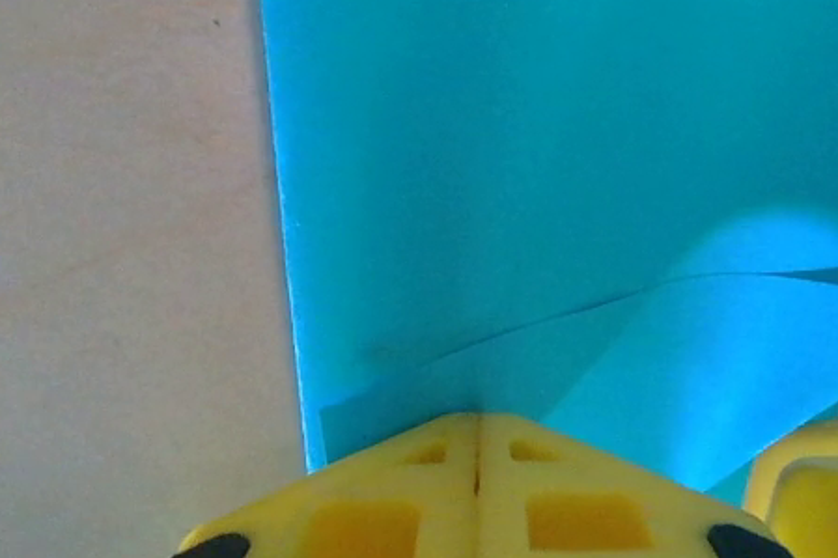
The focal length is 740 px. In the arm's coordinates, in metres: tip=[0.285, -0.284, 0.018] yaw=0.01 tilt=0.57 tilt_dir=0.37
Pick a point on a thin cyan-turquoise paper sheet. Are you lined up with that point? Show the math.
Thin cyan-turquoise paper sheet: at (637, 12)
Where the gripper would land: (471, 447)
Gap right in the picture ~ 0.024 m
Gap up in the picture ~ 0.054 m
Picture right, in the arm's axes = (cos(yaw), sin(yaw)) = (cos(0.01), sin(0.01)) = (1.000, 0.010)
Picture up, in the arm's axes = (-sin(yaw), cos(yaw)) = (-0.010, 1.000)
Move = gap right * picture right + gap up * picture up = 0.024 * (1.000, 0.010) + 0.054 * (-0.010, 1.000) = (0.023, 0.054) m
New position = tip + move = (0.285, -0.284) + (0.023, 0.054) = (0.308, -0.230) m
Distance to move = sqrt(0.023**2 + 0.054**2) = 0.059 m
Lined up (within 0.02 m)? 0.059 >= 0.02, so no
